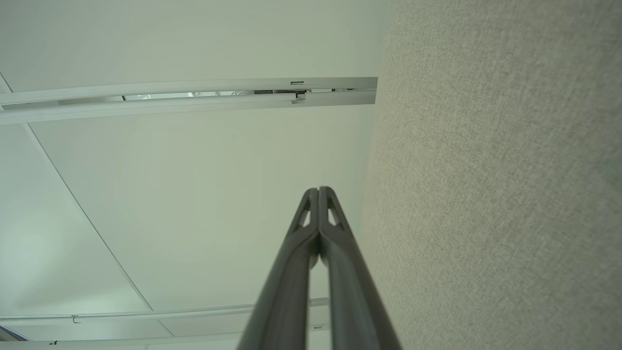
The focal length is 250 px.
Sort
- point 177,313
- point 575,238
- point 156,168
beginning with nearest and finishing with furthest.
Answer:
point 575,238 < point 156,168 < point 177,313

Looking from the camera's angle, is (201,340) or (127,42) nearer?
(127,42)

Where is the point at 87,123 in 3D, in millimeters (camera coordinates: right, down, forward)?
(-604, -140, 636)

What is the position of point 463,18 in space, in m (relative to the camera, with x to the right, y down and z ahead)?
(0.117, -0.121, 0.184)

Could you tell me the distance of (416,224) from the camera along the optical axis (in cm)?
26.1

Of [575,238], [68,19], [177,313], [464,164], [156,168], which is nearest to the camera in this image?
[575,238]

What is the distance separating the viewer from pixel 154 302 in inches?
41.70

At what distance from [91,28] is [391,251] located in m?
0.803

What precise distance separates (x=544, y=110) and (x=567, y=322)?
0.110m

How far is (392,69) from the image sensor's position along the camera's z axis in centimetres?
32.1

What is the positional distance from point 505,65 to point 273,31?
570mm

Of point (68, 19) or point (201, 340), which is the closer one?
point (68, 19)

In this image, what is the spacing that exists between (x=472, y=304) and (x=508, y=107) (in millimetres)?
144

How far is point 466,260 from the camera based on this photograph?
0.615ft

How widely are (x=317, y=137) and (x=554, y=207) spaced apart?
25.27 inches

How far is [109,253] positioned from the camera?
872 mm

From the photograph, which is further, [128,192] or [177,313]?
[177,313]

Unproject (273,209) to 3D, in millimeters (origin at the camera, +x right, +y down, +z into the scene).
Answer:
(-133, 120, 867)

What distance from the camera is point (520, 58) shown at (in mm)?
138

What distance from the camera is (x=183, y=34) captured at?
1.887ft

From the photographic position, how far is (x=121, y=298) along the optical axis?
1012 millimetres

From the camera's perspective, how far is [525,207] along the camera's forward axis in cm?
13.9

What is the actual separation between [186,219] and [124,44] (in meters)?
0.543
